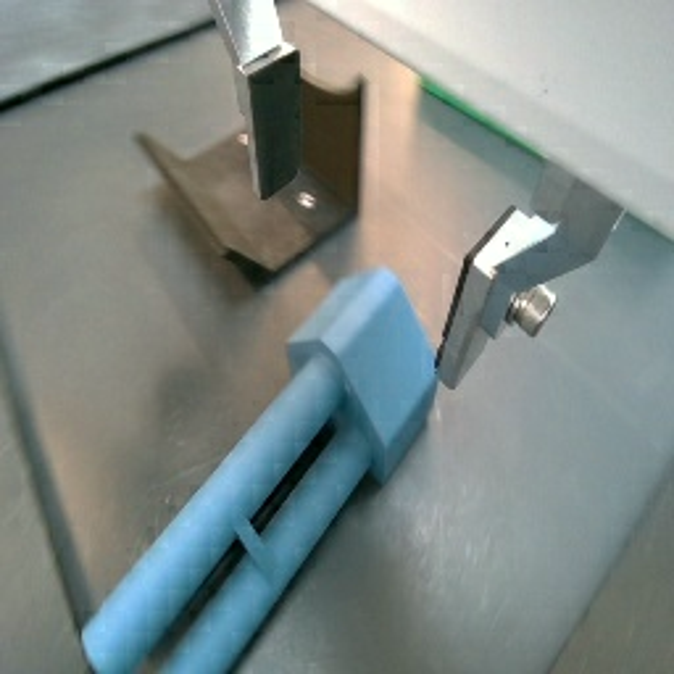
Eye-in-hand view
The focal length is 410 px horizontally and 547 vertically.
The distance between the lens and the surface at (x=185, y=56) is 16.4 inches.
The surface at (x=388, y=443) has a depth from the camera of 6.8 inches.
Depth comparison of the surface at (x=575, y=227) and the surface at (x=438, y=185): the farther is the surface at (x=438, y=185).
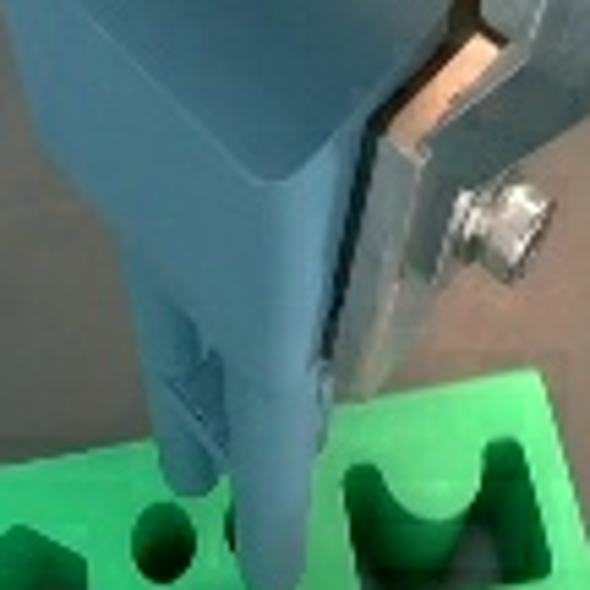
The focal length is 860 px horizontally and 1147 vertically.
The distance between the lens and the surface at (x=325, y=193) is 5.1 inches.
The surface at (x=177, y=499) has a depth from the camera of 11.4 inches.
Depth comparison of the surface at (x=406, y=193) and the surface at (x=357, y=516): the farther is the surface at (x=357, y=516).
